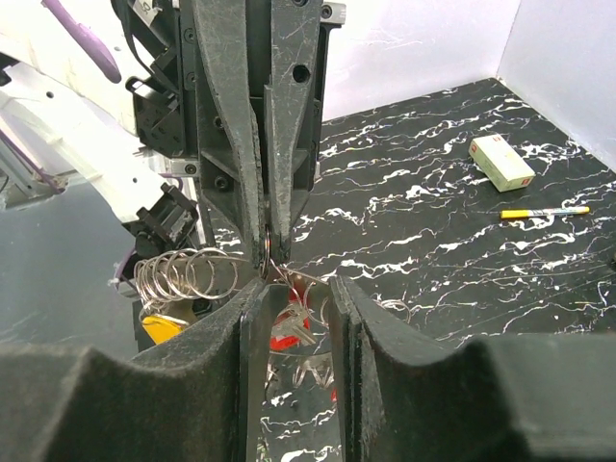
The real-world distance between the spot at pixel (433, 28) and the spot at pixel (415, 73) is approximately 9.6 centimeters.
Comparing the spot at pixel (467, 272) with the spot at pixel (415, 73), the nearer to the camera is the spot at pixel (467, 272).
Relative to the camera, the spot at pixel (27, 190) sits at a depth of 72.4 centimeters.
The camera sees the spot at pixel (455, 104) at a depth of 81.8 centimeters.
